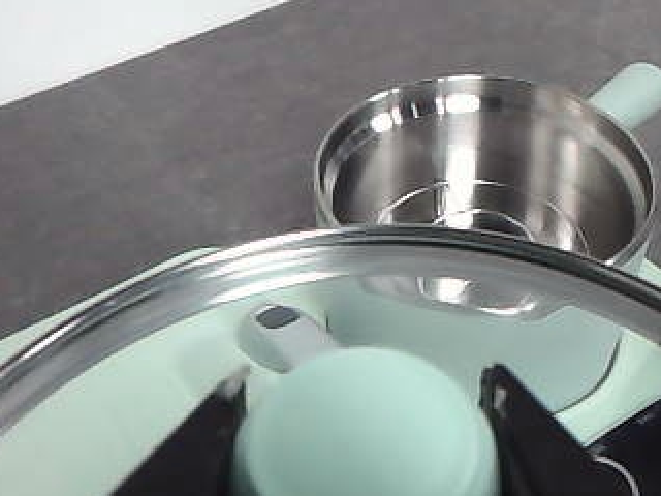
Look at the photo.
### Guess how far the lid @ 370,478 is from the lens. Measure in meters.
approximately 0.095 m

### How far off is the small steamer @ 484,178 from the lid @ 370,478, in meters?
approximately 0.404 m

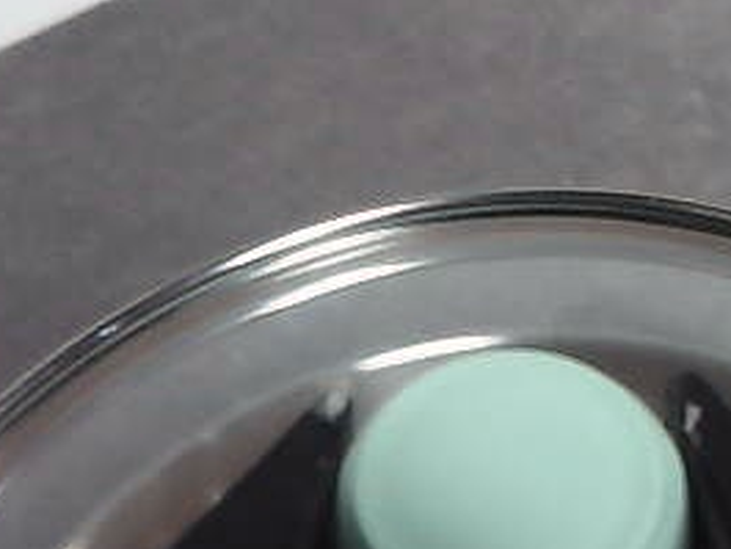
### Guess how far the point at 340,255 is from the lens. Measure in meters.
approximately 0.177 m

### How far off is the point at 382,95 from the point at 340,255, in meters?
approximately 0.323 m

